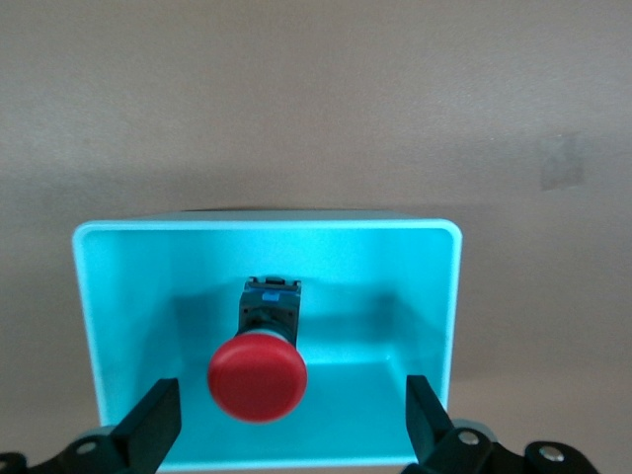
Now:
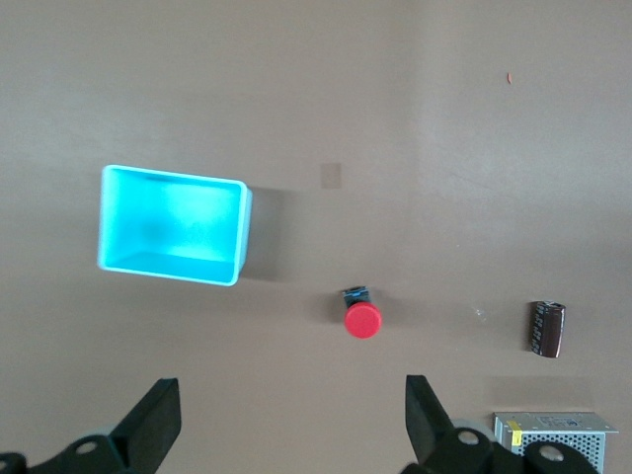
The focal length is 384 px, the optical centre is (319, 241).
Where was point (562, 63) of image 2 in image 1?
out of view
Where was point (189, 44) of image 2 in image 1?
out of view
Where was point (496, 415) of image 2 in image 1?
out of view
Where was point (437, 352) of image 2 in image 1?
out of view
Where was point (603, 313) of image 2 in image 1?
out of view
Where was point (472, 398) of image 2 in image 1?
out of view
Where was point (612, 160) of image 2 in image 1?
out of view
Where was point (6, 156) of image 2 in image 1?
out of view
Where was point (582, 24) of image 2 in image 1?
out of view
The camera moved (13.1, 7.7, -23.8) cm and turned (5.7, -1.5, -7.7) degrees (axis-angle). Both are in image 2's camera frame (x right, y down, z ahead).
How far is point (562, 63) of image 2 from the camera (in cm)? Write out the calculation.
Same point in image 1: out of view, so can't triangulate
Depth ≈ 43.2 cm
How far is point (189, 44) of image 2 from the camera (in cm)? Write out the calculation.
Same point in image 1: out of view, so can't triangulate
Depth ≈ 43.4 cm
